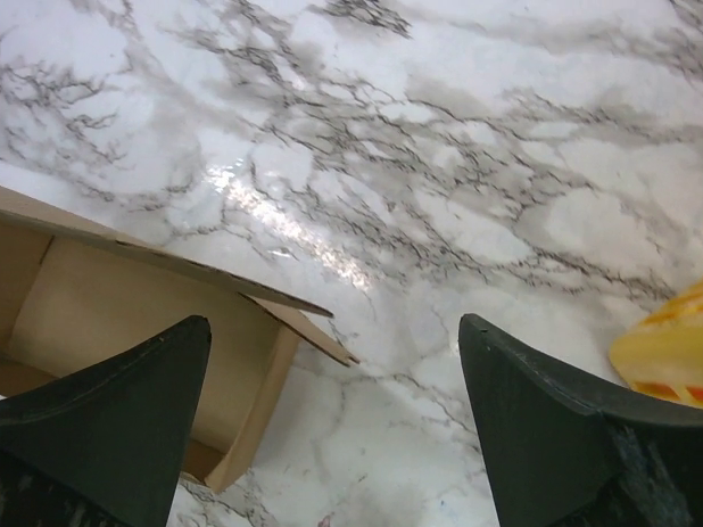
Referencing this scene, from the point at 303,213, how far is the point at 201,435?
14.3 cm

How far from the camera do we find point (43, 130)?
1.007ft

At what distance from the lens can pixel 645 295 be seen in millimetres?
249

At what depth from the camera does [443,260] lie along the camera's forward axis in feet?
0.86

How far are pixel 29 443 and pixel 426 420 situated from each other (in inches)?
8.27

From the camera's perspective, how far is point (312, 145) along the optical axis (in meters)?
0.29

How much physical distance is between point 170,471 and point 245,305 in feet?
0.51

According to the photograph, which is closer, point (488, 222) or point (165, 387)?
point (165, 387)

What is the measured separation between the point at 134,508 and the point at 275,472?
0.536 feet

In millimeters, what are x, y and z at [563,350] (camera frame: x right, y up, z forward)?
(118, -48, 247)

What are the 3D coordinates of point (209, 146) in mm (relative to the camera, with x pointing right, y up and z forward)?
(-93, 77, 292)

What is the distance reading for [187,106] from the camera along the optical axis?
30.0 cm

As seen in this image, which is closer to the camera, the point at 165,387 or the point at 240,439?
the point at 165,387

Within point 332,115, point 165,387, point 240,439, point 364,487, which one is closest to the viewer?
point 165,387

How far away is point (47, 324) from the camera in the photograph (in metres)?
0.28

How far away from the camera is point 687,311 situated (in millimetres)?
181

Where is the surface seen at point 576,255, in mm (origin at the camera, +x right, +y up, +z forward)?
(130, 5, 257)

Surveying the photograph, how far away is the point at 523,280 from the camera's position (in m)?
0.26

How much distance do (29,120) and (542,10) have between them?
14.07 inches

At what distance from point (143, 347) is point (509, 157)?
23.5 cm

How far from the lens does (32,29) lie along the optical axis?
32.5 centimetres

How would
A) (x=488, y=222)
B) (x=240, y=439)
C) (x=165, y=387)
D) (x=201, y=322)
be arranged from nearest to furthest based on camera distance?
(x=165, y=387) → (x=201, y=322) → (x=240, y=439) → (x=488, y=222)

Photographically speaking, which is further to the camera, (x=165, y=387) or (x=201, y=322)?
(x=201, y=322)
